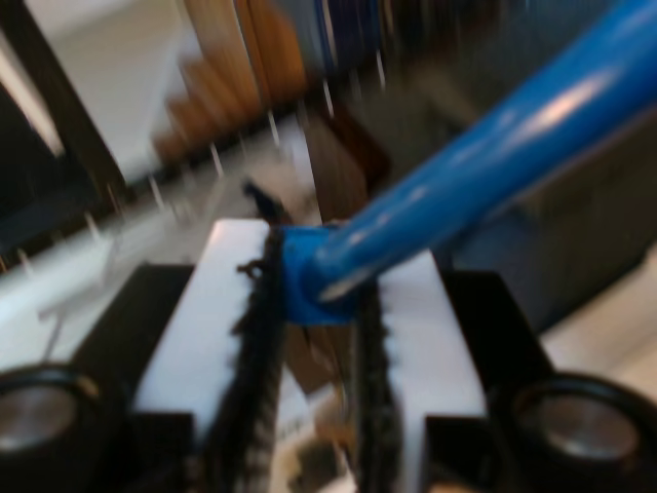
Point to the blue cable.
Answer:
(493, 143)

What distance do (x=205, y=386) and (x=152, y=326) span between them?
1.4cm

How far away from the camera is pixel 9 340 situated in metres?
3.25

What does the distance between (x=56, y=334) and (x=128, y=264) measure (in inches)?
20.61

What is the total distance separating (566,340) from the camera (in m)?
1.71

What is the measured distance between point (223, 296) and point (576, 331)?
5.770 ft

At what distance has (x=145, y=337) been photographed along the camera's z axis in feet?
0.24

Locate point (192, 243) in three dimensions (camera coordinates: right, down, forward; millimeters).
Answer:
(-789, -3, 3442)

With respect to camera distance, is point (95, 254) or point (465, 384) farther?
point (95, 254)

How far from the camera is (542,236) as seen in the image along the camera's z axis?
1280 mm

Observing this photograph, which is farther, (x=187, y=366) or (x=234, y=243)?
(x=234, y=243)

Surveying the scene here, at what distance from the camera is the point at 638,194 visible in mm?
1407

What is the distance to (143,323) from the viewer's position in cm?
7.8

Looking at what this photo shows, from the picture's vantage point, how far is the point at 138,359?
0.233 feet

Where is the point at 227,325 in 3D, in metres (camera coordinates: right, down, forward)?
(-0.013, 0.010, 0.077)

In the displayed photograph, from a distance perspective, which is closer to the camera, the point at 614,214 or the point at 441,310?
the point at 441,310

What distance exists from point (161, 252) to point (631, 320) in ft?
8.02

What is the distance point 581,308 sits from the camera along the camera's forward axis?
5.414ft
